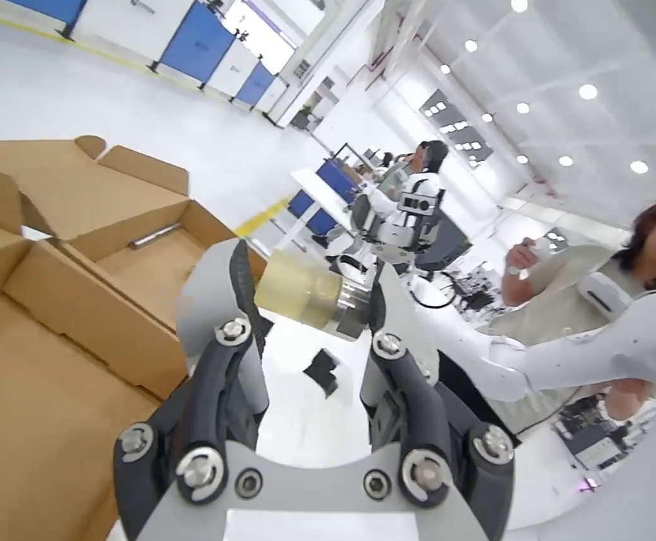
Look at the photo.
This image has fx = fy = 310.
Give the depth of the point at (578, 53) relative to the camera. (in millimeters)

Close to 3496 millimeters.

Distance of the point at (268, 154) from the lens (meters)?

It's about 4.840 meters away.

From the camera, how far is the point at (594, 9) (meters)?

Roughly 2.930 meters.

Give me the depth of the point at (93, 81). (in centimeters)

231.1 centimeters or so.

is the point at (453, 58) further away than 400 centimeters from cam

yes

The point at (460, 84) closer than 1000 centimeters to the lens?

yes

